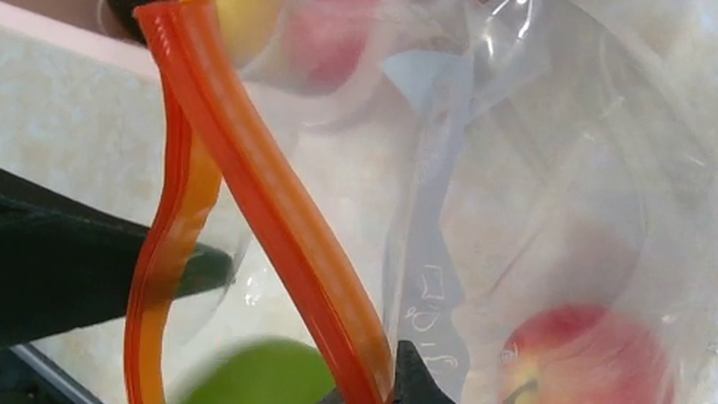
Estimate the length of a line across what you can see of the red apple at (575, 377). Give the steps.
Real span ≈ 8.9 cm
Edges: (502, 377), (670, 377)
Span in the image = 670 − 502 = 168 px
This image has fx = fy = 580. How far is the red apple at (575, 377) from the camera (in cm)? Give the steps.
Depth = focal length × real span ÷ span in the image = 580 × 8.9 ÷ 168 = 30.7 cm
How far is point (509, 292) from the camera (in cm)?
32.3
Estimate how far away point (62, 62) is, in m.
0.464
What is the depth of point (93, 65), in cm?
45.3
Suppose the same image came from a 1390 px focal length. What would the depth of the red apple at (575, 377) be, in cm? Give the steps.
Depth = focal length × real span ÷ span in the image = 1390 × 8.9 ÷ 168 = 73.6 cm
